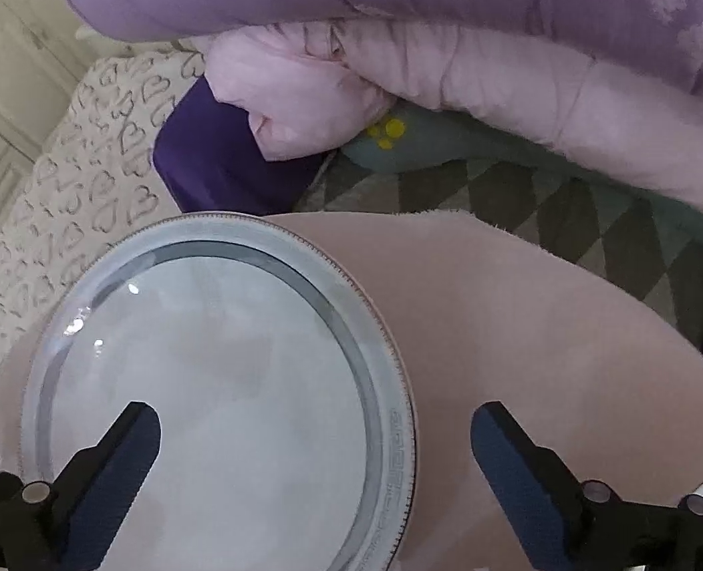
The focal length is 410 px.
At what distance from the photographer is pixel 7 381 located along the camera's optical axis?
8.22 inches

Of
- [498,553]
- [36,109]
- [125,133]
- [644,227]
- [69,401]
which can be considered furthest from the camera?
[36,109]

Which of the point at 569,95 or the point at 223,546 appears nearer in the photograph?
the point at 223,546

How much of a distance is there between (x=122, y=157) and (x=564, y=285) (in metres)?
1.009

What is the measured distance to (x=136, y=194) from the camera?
809mm

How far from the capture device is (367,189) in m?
0.560

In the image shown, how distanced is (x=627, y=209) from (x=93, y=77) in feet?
4.712

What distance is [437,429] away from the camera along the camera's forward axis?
0.500 feet

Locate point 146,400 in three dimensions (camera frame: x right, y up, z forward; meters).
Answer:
(-0.101, -0.057, 0.181)

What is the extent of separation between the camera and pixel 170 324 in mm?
192

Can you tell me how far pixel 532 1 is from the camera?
0.627 ft

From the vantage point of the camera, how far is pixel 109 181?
846 millimetres

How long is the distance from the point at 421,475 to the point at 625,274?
450 millimetres

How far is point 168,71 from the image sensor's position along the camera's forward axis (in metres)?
0.892

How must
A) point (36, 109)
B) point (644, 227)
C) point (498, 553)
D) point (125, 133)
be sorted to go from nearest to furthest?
point (498, 553), point (644, 227), point (125, 133), point (36, 109)

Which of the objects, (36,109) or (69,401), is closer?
(69,401)

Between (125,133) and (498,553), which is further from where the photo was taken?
(125,133)

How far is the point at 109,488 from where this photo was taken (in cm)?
7.0

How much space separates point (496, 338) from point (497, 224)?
0.386 meters

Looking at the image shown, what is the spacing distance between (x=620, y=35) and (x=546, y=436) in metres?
0.238

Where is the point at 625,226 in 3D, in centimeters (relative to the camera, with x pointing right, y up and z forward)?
(37.4, 8.0, 46.6)

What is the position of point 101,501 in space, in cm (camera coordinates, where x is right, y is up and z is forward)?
(-5.1, -4.6, 6.6)

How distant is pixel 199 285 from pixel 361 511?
12.3 centimetres
